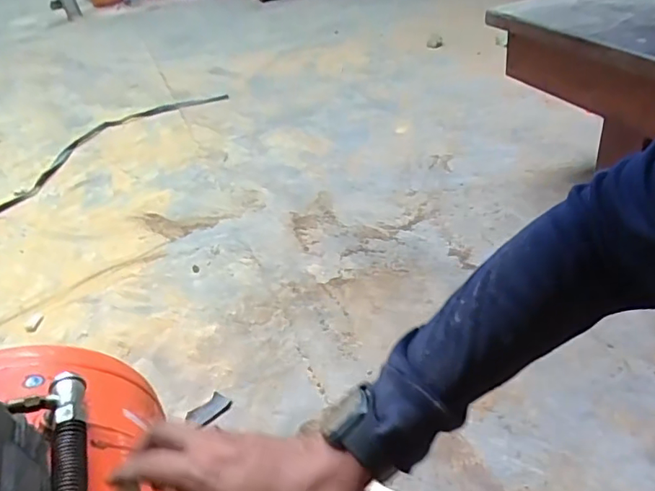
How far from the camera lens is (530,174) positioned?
112.6 centimetres

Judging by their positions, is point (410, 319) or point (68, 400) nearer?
point (68, 400)

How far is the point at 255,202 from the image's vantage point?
1.18 meters

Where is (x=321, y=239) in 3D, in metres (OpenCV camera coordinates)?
(-0.009, -0.011, 1.018)

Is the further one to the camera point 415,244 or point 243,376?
point 415,244

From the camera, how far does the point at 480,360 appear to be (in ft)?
1.02

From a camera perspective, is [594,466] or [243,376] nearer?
[594,466]

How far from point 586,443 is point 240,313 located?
0.55 m

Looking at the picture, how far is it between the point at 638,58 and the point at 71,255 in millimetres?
1069

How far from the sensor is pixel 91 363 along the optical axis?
490mm

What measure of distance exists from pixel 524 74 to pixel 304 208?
1.724 feet

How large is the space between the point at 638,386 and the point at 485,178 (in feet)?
2.00

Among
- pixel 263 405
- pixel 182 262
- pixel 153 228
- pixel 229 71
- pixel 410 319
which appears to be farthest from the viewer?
pixel 229 71

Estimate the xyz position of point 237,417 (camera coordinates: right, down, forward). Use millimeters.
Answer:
(-119, 233, 700)

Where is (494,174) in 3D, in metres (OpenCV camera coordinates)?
(0.385, -0.164, 1.140)

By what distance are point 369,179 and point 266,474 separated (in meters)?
0.96

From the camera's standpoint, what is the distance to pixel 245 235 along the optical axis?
1077 millimetres

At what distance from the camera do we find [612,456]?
1.829 feet

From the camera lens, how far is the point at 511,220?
0.97 metres

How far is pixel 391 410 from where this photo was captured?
1.020 ft

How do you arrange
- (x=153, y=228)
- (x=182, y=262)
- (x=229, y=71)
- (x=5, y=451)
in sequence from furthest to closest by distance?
(x=229, y=71) → (x=153, y=228) → (x=182, y=262) → (x=5, y=451)

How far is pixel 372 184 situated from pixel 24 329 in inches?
29.01

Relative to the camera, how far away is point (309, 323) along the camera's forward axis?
82.1 cm
